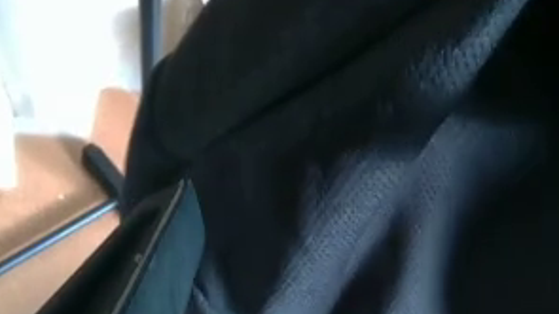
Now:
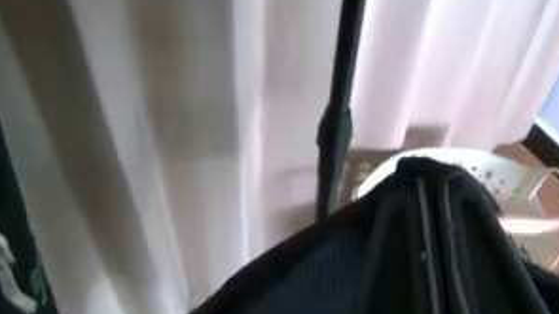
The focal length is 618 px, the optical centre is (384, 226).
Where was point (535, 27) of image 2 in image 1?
out of view
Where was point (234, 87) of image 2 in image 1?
out of view
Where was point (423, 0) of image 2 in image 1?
out of view
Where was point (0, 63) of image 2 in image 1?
out of view
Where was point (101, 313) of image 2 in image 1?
out of view
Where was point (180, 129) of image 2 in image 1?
out of view
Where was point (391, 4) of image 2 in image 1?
out of view
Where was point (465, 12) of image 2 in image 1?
out of view
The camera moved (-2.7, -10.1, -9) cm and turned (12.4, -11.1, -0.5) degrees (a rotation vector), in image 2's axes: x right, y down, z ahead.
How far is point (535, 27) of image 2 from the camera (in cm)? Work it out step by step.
In image 1: out of view, so can't triangulate
Depth by eye ≈ 132.9 cm
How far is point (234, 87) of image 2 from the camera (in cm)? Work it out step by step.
In image 1: out of view, so can't triangulate
Depth by eye ≈ 80.0 cm
